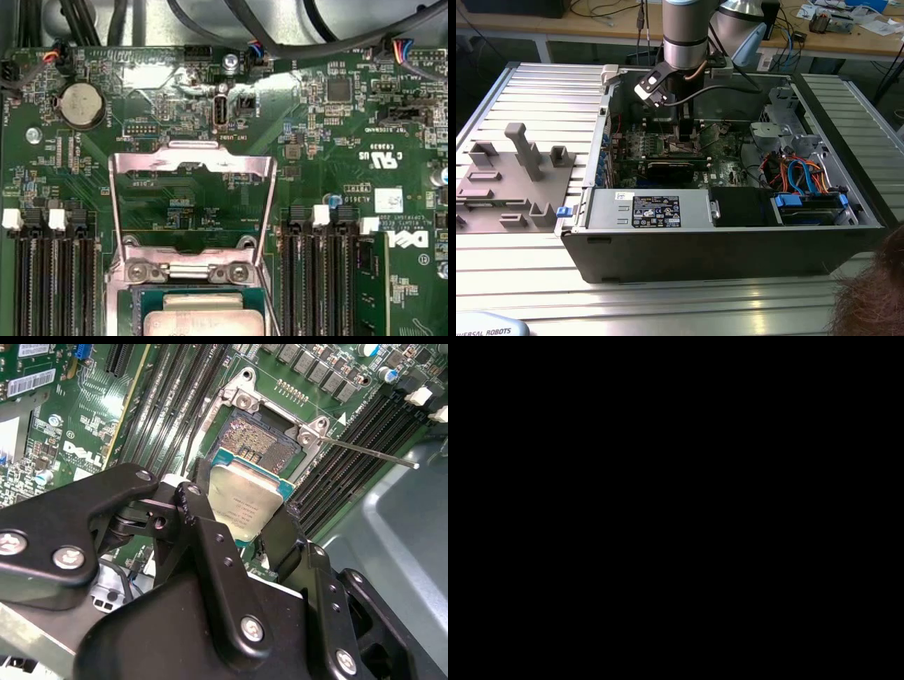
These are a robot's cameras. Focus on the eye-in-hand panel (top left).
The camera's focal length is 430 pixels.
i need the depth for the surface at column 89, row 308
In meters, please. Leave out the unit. 0.192
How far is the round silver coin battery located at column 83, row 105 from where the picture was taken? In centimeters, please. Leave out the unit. 20.0
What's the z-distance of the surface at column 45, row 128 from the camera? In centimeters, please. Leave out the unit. 20.2
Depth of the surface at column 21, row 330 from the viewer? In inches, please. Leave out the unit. 7.4
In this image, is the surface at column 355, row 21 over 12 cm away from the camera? Yes.
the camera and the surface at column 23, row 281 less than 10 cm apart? No.
